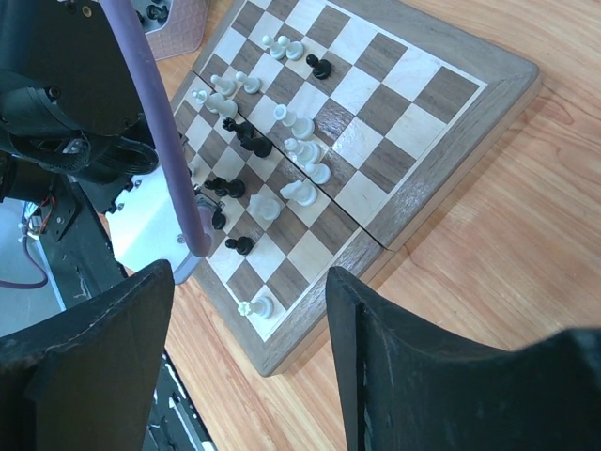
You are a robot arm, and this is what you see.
### Tell me whether point (x=80, y=251) is closer to the camera than point (x=567, y=169). Return a boolean.
False

### how far away is point (x=382, y=171) from point (x=381, y=147)
Round it.
0.02 meters.

### Quick one: depth of point (x=434, y=203)? Round it.
0.28 meters.

### What's the depth of point (x=382, y=171) in this frame? Round it.
0.29 meters.

### Does point (x=245, y=161) appear closer to the camera than point (x=8, y=23) in this picture? Return a boolean.
False

### Estimate depth: point (x=381, y=147). Round it.
0.30 meters.

